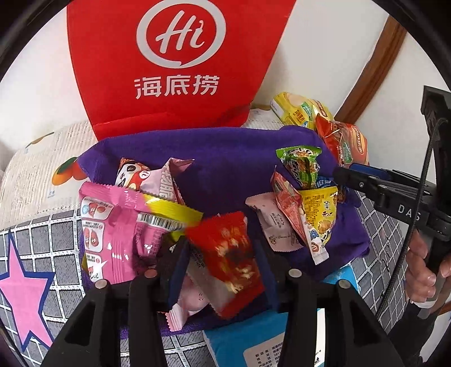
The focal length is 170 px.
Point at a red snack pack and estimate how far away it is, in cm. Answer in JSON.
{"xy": [343, 139], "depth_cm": 25.6}
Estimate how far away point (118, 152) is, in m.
0.173
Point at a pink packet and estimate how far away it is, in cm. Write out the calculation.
Location: (278, 229)
Edges: (257, 194), (288, 251)
Span in pixels = √((288 - 257)² + (251 - 194)²) = 65 px
True span ≈ 7.1 cm
Depth = focal length × true span / span in pixels = 170 × 7.1 / 65 = 18.6 cm
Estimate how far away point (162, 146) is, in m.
0.194
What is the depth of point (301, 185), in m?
0.227
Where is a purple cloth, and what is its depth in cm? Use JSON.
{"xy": [232, 168], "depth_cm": 22.2}
